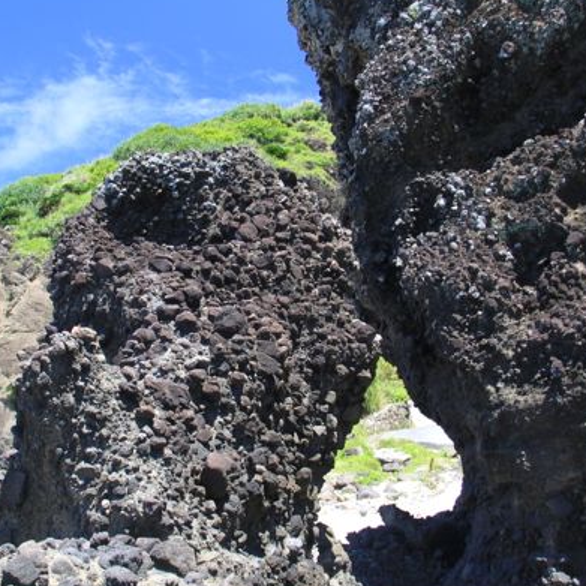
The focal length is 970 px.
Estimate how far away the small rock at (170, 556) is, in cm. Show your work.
Endpoints: (150, 556), (196, 556)
True span ~ 19.1 cm
Span in the image = 196 - 150 = 46 px
Depth = focal length * true span / span in the image = 970 * 19.1 / 46 = 402.8 cm
